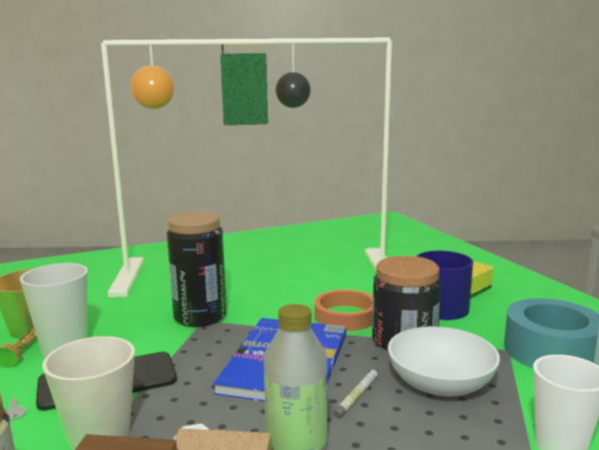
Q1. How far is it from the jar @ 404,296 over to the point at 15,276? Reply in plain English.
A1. The distance is about 0.545 metres.

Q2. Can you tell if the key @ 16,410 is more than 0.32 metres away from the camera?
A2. yes

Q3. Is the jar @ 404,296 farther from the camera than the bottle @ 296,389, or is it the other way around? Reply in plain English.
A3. My answer is the jar.

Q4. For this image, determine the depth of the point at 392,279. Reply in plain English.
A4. Approximately 0.720 metres.

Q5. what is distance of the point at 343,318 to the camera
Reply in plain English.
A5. Roughly 0.803 metres from the viewpoint.

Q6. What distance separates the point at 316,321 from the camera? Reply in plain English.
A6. The depth is 0.837 metres.

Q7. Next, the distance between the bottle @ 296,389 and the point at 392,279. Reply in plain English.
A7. Estimated: 0.250 metres.

